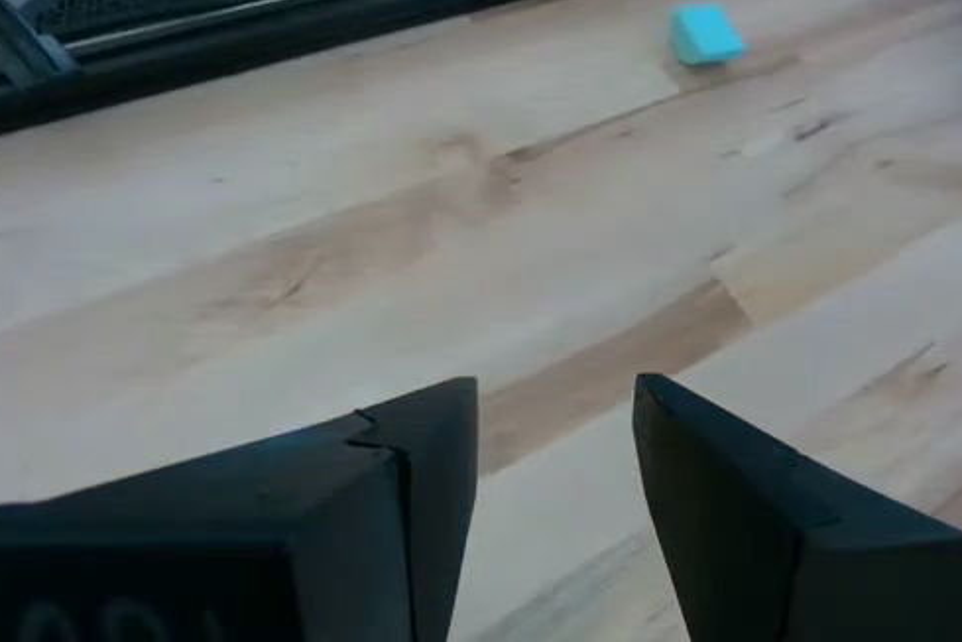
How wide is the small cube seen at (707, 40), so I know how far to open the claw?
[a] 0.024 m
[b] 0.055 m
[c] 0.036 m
c
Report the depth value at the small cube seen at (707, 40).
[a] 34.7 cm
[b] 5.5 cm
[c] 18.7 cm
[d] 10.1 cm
a
